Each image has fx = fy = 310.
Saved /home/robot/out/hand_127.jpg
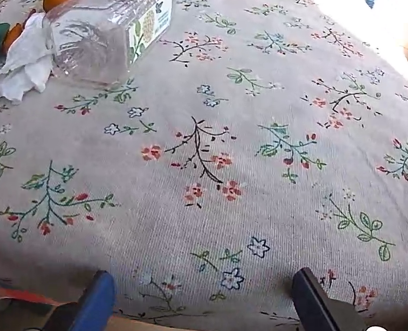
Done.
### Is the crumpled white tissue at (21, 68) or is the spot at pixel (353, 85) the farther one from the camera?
the spot at pixel (353, 85)

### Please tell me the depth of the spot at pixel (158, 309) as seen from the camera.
11.9 centimetres

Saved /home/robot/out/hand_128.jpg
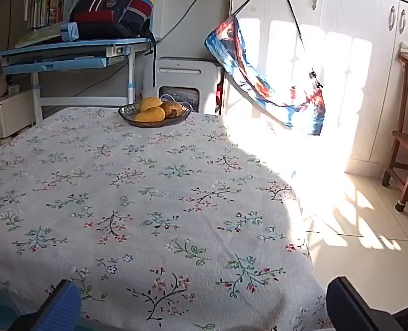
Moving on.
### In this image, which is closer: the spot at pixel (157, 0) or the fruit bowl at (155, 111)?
the fruit bowl at (155, 111)

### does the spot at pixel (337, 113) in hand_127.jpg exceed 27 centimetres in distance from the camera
no

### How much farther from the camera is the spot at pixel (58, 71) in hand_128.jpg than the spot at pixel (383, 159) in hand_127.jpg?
141.6 centimetres

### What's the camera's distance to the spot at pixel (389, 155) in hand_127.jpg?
16.5 centimetres

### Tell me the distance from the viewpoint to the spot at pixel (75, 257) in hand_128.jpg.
23.7 centimetres

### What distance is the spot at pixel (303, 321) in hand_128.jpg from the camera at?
22.0 centimetres

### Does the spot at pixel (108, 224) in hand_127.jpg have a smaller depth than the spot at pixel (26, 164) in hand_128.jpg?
yes

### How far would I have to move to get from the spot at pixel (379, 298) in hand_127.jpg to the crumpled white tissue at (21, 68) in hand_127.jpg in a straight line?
23.4 centimetres

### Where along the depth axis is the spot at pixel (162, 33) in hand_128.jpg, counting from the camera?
150.1 centimetres

